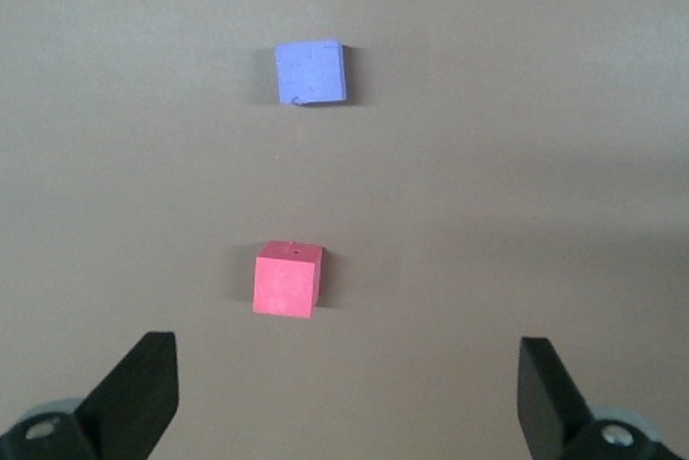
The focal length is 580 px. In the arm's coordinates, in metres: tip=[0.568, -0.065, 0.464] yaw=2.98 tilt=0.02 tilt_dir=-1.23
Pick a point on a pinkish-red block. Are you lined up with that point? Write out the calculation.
Pinkish-red block: at (288, 267)
Where the gripper would land: (381, 178)
Error right in the picture: about -0.095 m
Error up in the picture: about -0.083 m
Picture right, in the arm's axes = (cos(yaw), sin(yaw)) = (cos(2.98), sin(2.98)) = (-0.987, 0.161)
Picture up, in the arm's axes = (-sin(yaw), cos(yaw)) = (-0.161, -0.987)
Move = error right * picture right + error up * picture up = -0.095 * (-0.987, 0.161) + (-0.083) * (-0.161, -0.987) = (0.107, 0.067) m
Target = tip + move = (0.568, -0.065) + (0.107, 0.067) = (0.675, 0.002) m
Length of the move = sqrt(0.107^2 + 0.067^2) = 0.126 m
Lined up (within 0.02 m)? 0.126 >= 0.02, so no
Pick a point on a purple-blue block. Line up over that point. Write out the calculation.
Purple-blue block: at (309, 65)
Where the gripper would land: (381, 178)
Error right in the picture: about -0.067 m
Error up in the picture: about 0.118 m
Picture right, in the arm's axes = (cos(yaw), sin(yaw)) = (cos(2.98), sin(2.98)) = (-0.987, 0.161)
Picture up, in the arm's axes = (-sin(yaw), cos(yaw)) = (-0.161, -0.987)
Move = error right * picture right + error up * picture up = -0.067 * (-0.987, 0.161) + 0.118 * (-0.161, -0.987) = (0.047, -0.127) m
Target = tip + move = (0.568, -0.065) + (0.047, -0.127) = (0.615, -0.192) m
Length of the move = sqrt(0.047^2 + (-0.127)^2) = 0.135 m
Lined up to begin with (within 0.02 m)? 0.135 >= 0.02, so no
